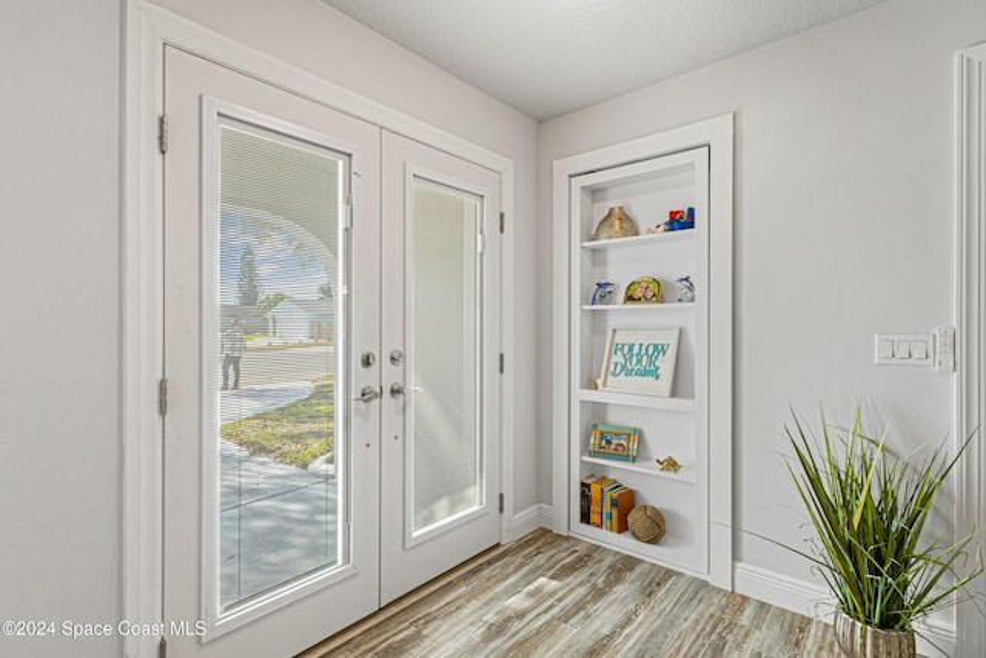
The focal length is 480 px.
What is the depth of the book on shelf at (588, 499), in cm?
286.7
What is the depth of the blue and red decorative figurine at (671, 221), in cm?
253.5
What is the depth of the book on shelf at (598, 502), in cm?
279.3
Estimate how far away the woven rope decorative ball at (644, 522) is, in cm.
258.4
